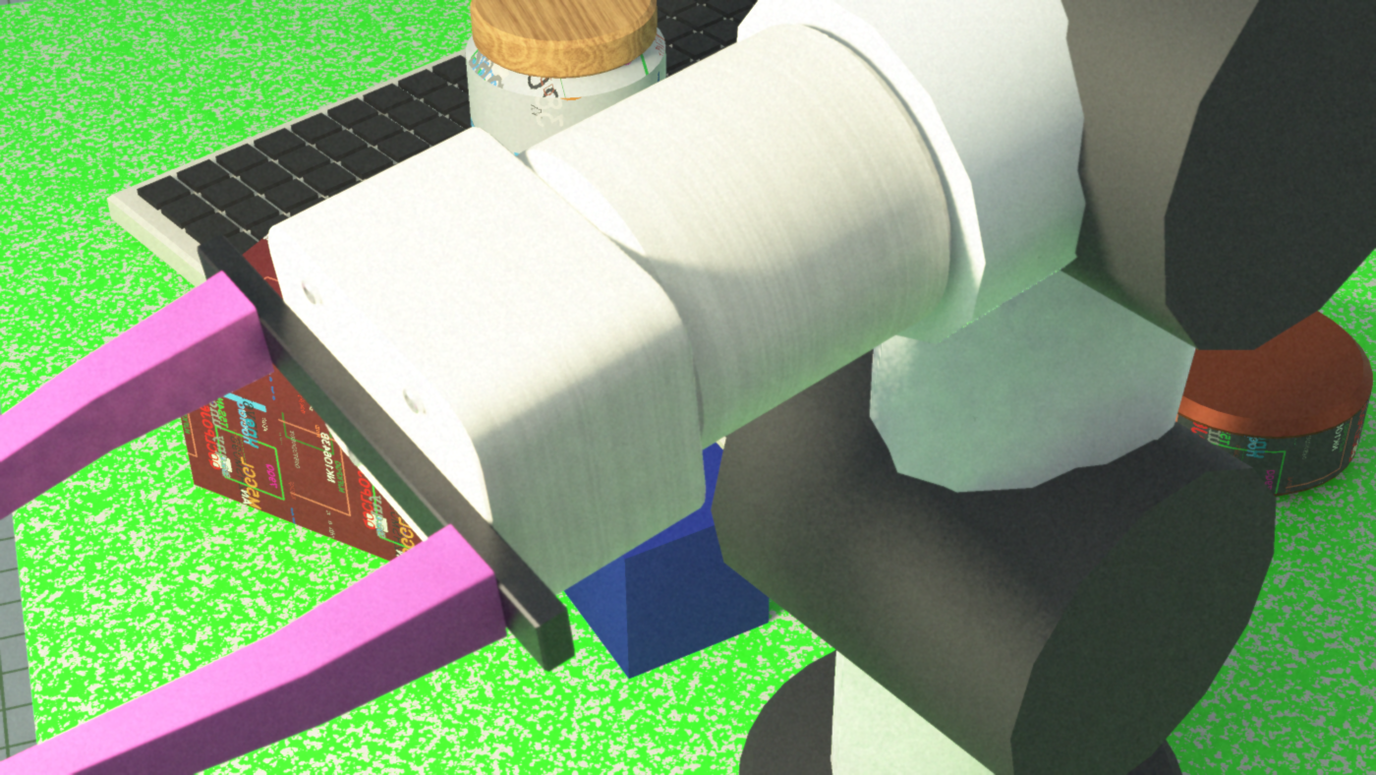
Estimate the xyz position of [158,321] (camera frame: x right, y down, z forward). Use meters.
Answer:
(-0.095, -0.012, 0.381)

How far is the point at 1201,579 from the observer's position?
518 mm

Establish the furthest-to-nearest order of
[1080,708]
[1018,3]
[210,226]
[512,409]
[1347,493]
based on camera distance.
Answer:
[210,226] → [1347,493] → [1080,708] → [1018,3] → [512,409]

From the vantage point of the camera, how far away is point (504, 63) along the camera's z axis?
0.755 meters

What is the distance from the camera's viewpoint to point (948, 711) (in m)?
0.508

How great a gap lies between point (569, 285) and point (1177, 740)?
0.377 meters

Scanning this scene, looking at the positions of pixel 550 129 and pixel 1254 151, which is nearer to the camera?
pixel 1254 151

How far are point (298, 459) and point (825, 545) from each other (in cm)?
25.9

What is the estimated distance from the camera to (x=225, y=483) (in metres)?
0.750

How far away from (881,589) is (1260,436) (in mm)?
267

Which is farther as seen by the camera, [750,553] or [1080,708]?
[750,553]

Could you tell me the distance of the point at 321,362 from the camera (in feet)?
1.223

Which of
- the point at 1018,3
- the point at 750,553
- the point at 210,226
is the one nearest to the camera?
the point at 1018,3

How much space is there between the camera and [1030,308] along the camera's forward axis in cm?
47.1

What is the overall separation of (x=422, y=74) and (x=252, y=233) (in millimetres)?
137

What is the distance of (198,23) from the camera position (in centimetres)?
103.3

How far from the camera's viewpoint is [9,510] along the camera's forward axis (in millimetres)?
368

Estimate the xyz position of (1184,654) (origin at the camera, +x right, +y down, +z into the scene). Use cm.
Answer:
(12.5, 6.7, 53.3)

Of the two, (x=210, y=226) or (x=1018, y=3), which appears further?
(x=210, y=226)

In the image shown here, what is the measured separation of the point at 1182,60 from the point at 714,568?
33.5cm

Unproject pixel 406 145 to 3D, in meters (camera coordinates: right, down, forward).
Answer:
(-0.121, -0.104, 0.910)

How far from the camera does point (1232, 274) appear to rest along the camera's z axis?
0.405 m
